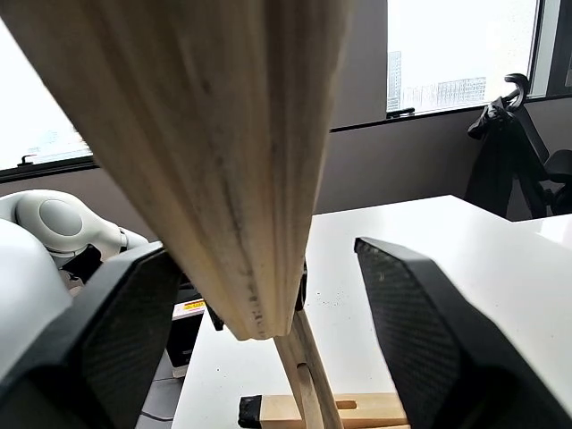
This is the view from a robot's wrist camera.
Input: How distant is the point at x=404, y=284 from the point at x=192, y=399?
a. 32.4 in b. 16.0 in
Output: b.
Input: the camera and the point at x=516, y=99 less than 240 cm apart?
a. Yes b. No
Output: a.
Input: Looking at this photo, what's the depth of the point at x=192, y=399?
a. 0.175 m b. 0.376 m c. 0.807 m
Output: b.
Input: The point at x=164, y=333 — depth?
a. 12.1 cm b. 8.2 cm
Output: b.
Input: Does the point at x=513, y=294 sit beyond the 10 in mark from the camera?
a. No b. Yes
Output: b.
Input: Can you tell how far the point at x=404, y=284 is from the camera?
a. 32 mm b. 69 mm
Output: b.
